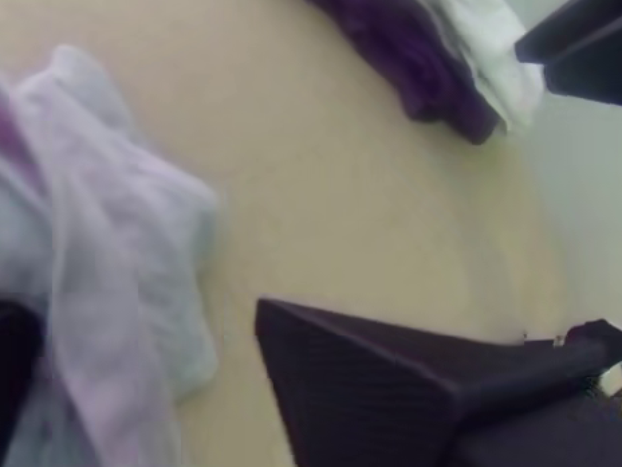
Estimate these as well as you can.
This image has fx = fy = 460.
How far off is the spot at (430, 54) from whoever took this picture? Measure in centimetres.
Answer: 39.3 cm
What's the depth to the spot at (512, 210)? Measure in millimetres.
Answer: 565 mm
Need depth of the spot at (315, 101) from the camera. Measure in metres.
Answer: 0.351 m
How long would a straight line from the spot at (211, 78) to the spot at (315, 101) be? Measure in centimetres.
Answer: 9.3 cm
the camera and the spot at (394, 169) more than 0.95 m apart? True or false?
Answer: false
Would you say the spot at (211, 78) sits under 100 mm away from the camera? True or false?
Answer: false
